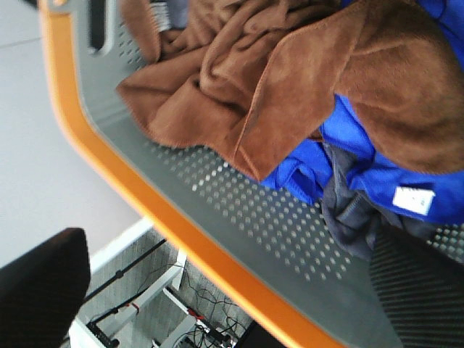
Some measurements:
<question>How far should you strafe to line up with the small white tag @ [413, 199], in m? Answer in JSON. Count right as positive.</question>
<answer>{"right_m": 0.151}</answer>
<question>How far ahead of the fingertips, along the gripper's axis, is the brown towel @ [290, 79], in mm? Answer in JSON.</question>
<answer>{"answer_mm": 196}</answer>
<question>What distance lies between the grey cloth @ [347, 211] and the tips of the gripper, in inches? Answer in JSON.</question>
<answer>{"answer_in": 10.0}</answer>
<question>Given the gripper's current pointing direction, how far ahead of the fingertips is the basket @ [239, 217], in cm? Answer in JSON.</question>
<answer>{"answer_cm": 20.6}</answer>
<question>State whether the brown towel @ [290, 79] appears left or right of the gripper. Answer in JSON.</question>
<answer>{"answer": "right"}</answer>
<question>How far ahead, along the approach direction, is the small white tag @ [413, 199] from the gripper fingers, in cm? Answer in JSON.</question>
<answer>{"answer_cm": 15.8}</answer>
